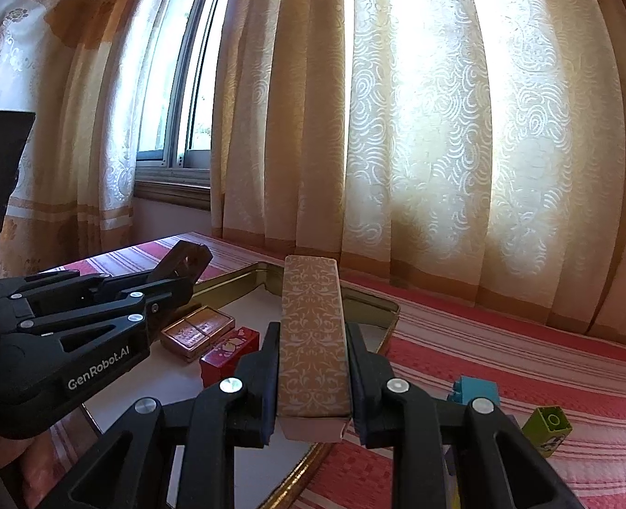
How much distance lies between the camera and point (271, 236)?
0.576 metres

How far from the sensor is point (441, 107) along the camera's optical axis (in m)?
0.378

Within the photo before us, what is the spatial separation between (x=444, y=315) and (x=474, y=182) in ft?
0.685

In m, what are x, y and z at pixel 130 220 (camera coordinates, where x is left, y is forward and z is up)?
(0.636, 0.844, 0.119)

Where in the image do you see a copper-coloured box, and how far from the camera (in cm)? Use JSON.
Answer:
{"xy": [199, 330], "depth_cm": 25.7}

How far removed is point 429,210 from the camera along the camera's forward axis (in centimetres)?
43.9

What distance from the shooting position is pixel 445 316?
1.293 ft

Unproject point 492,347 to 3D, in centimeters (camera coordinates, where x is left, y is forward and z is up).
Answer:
(-24.1, 31.4, -12.4)

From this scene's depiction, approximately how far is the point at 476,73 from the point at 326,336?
44.5 centimetres

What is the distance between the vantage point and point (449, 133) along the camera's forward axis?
37.7cm

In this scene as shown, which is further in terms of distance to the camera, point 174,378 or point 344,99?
point 344,99

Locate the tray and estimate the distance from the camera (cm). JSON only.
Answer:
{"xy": [382, 304], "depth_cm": 31.3}

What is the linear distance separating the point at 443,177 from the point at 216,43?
2.896ft

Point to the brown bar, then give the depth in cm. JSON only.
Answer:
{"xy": [185, 260], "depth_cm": 17.4}

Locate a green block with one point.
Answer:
[547, 430]

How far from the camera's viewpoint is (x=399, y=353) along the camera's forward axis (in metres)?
0.299

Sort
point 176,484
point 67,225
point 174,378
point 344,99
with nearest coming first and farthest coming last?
point 176,484
point 174,378
point 344,99
point 67,225

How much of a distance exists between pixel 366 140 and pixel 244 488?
459 millimetres

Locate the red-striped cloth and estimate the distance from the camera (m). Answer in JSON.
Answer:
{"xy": [517, 355], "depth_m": 0.291}

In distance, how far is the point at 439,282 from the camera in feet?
1.485

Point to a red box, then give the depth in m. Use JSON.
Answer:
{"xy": [229, 355], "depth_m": 0.211}

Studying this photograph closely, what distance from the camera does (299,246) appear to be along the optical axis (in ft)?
1.815

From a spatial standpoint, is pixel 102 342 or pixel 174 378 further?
pixel 174 378
